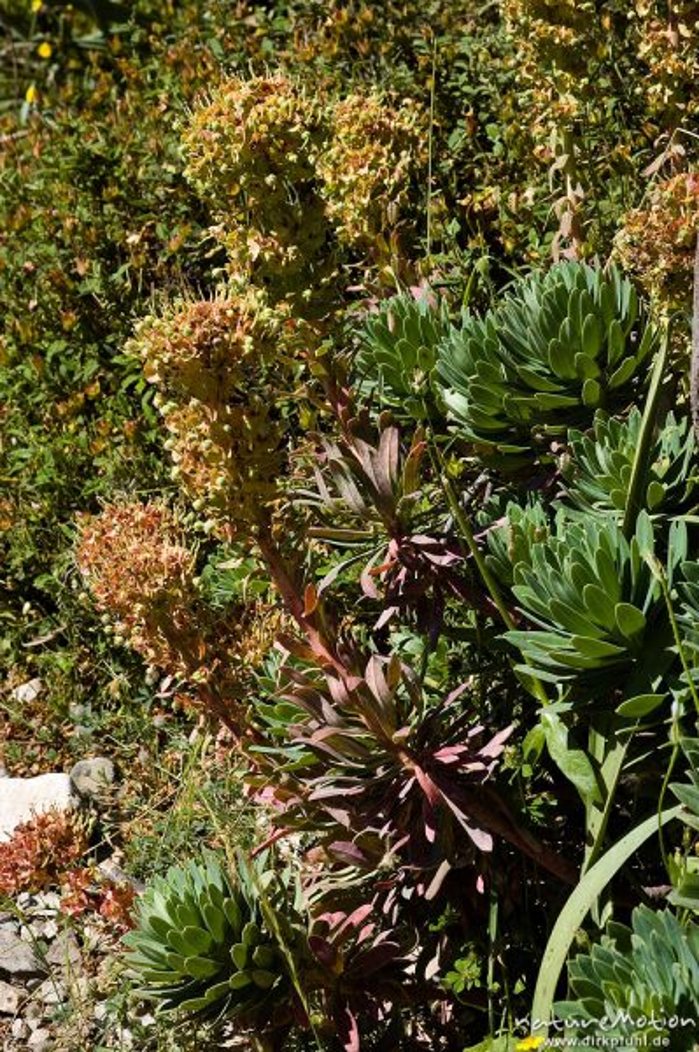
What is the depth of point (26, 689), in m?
5.172
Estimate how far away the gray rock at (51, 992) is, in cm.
391.9
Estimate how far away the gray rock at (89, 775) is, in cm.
466.8
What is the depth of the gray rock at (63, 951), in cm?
404.3
